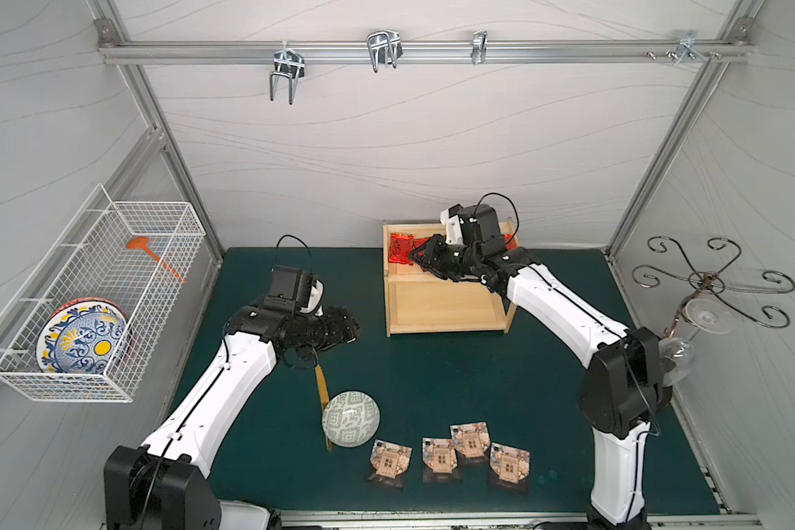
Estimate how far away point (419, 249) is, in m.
0.852
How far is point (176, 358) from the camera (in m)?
1.054
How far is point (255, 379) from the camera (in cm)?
53.4
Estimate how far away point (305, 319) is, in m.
0.693
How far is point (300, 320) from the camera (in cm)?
68.5
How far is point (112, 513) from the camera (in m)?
0.416
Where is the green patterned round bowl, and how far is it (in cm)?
(351, 418), 90.2 cm
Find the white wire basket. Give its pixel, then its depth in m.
(98, 312), 0.624 m
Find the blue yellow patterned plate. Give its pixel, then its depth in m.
(90, 335), 0.636 m
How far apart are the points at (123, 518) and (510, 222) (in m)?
0.875
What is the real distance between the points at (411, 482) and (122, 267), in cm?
68.5
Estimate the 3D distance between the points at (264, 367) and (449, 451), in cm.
48.0
